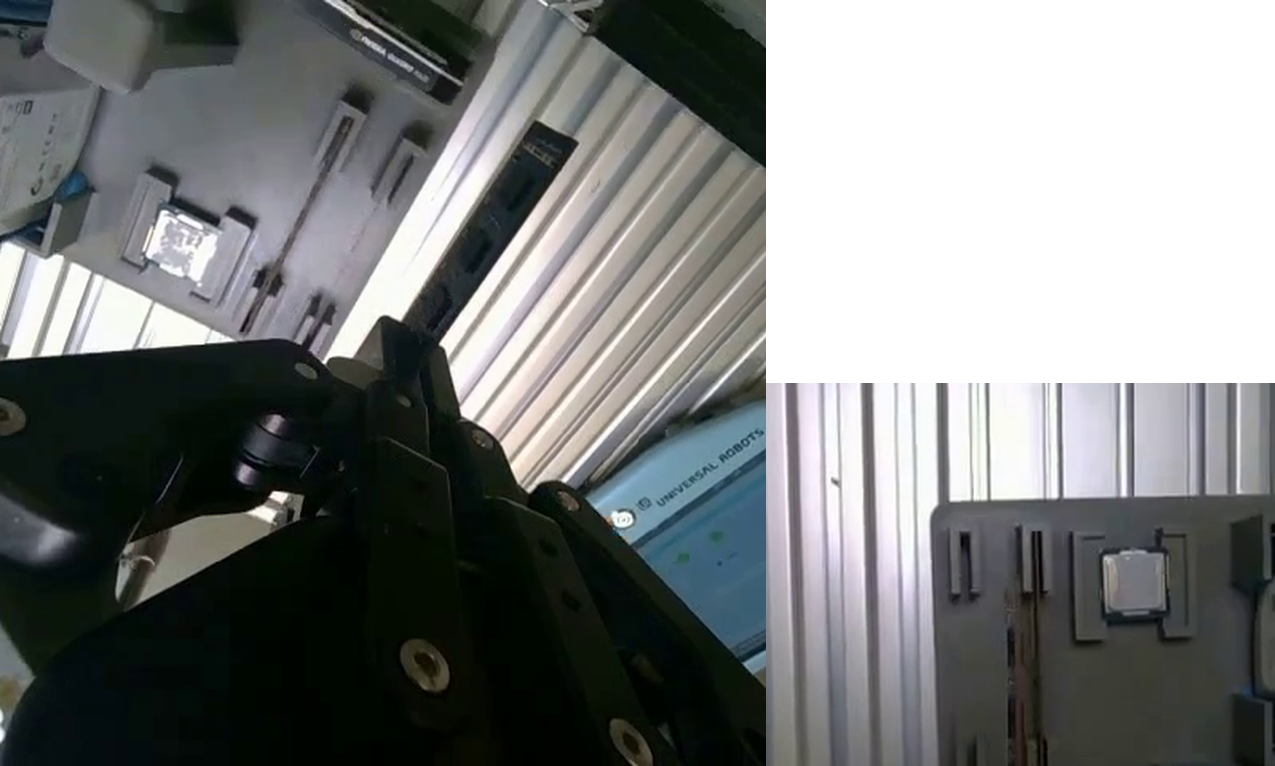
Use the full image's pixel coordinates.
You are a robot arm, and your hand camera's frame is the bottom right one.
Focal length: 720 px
Q1. What depth does the camera see the grey fixture near x=1142, y=728 at? Answer in a sentence.
A1. The grey fixture near x=1142, y=728 appears at a camera distance of 384 mm.

Q2. What's the camera's distance to point x=990, y=420? Answer in a sentence.
A2. In this image, the depth of point x=990, y=420 is roughly 390 mm.

Q3. What's the 3D distance the grey fixture near x=1142, y=728 to point x=900, y=727? Answer in a sentence.
A3. Between the grey fixture near x=1142, y=728 and point x=900, y=727, the distance is 130 mm.

Q4. What distance is there between point x=1210, y=654 and point x=1086, y=674? Answer in a sentence.
A4. From point x=1210, y=654 to point x=1086, y=674 it is 69 mm.

Q5. Compute the norm of the vector from point x=1133, y=748 to point x=848, y=412. Answer in a sentence.
A5. Point x=848, y=412 lies at a distance from point x=1133, y=748 of about 235 mm.

Q6. Work out how far point x=990, y=420 is from point x=1183, y=392. Answer in a sentence.
A6. The 3D distance between point x=990, y=420 and point x=1183, y=392 comes to 106 mm.

Q7. Is point x=1183, y=392 less than 1000 mm from the camera? Reply YES or NO.
A7. YES

